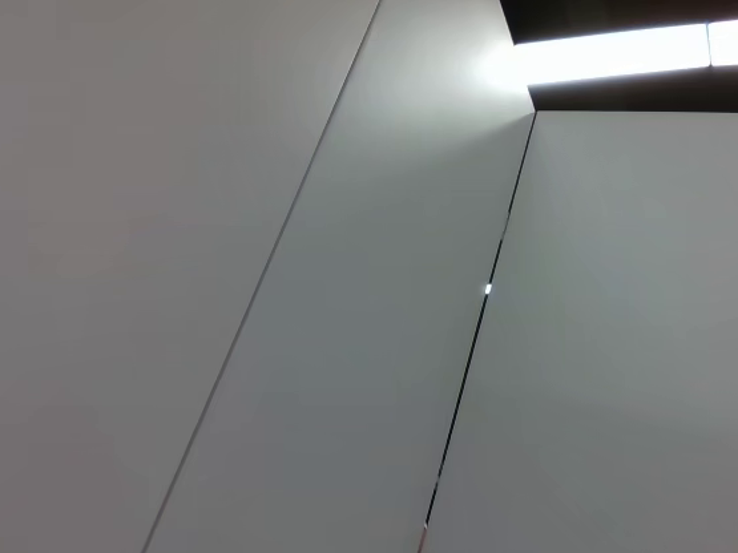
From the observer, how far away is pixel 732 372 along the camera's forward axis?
83.0cm

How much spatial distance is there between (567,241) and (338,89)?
0.43 meters

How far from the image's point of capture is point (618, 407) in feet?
2.79

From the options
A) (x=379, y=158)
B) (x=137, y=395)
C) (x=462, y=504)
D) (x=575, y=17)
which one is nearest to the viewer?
(x=137, y=395)

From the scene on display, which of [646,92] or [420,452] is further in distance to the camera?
[646,92]

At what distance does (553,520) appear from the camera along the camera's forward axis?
2.679 feet

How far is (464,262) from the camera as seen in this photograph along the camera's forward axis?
0.89 m

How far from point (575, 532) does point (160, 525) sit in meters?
0.46

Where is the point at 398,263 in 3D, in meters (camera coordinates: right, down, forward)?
(0.027, -0.012, 0.750)

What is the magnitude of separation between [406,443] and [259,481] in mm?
239

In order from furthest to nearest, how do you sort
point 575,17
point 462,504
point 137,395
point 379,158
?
point 575,17
point 462,504
point 379,158
point 137,395

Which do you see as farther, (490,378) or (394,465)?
(490,378)

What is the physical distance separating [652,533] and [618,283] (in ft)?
0.91

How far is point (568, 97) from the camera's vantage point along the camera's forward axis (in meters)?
2.63

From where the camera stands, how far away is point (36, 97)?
1.337 feet

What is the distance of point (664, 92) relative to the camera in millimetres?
2451

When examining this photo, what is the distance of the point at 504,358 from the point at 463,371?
5.2 centimetres

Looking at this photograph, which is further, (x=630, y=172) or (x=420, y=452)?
(x=630, y=172)

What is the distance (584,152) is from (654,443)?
0.39 m

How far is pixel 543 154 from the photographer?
1.06m

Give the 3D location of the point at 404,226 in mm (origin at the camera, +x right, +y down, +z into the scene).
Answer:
(34, -47, 756)

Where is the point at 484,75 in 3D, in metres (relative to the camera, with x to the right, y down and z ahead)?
(0.129, -0.225, 0.907)

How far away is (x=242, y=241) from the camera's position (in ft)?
1.80
